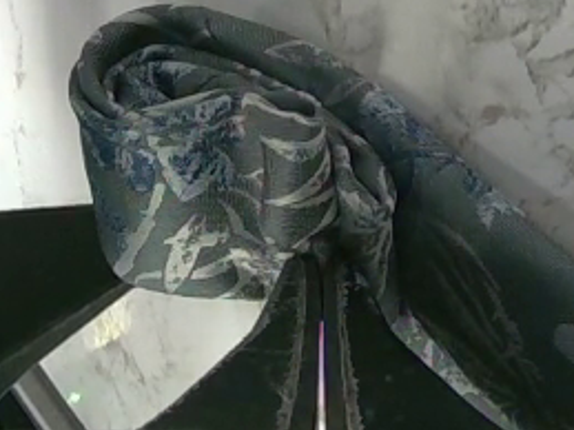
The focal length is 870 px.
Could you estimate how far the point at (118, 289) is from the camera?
Approximately 18.1 cm
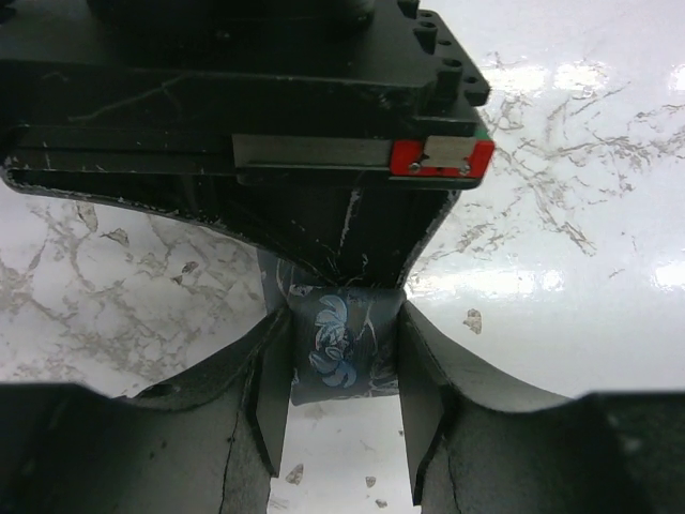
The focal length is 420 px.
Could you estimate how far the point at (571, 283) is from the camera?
Approximately 17.5 cm
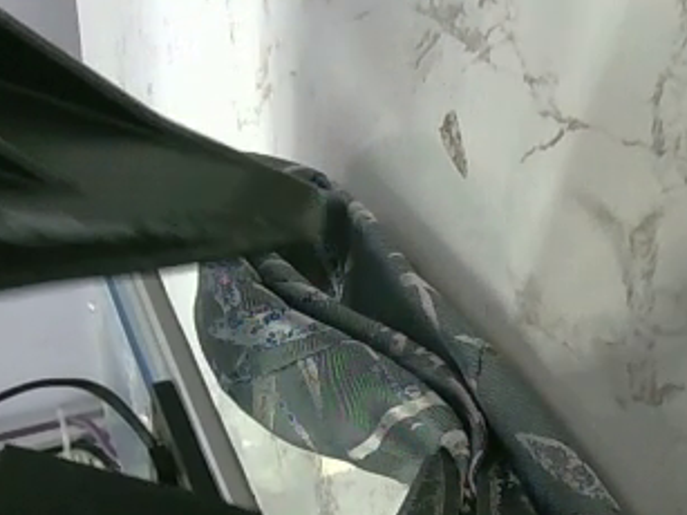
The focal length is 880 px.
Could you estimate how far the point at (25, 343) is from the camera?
Approximately 69.3 cm
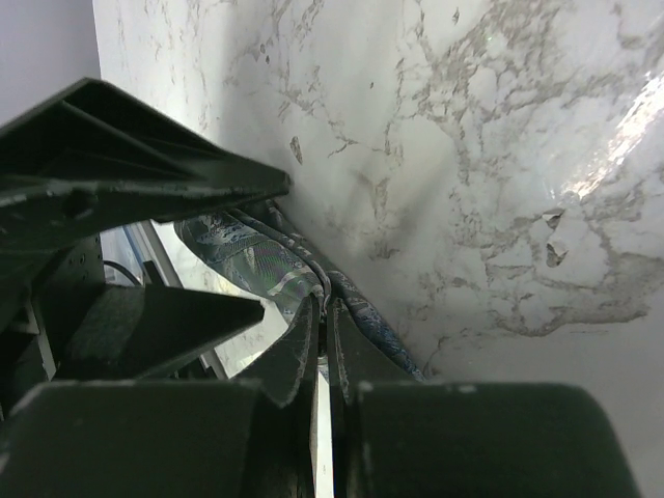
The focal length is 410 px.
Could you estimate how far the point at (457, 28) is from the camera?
Approximately 9.4 cm
